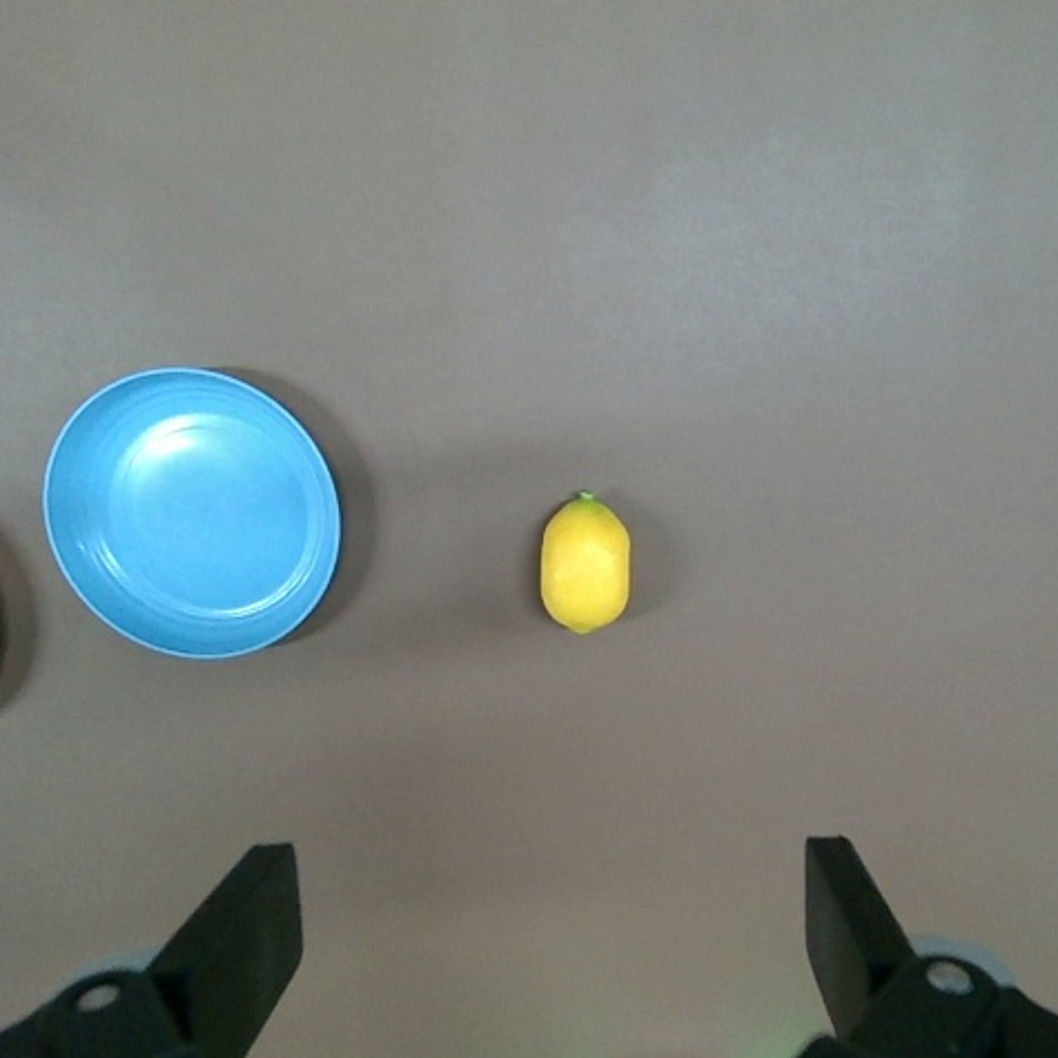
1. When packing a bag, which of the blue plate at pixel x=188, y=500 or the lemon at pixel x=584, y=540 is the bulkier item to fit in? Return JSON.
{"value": "the blue plate"}
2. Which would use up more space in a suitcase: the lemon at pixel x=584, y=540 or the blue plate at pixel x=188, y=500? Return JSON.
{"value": "the blue plate"}
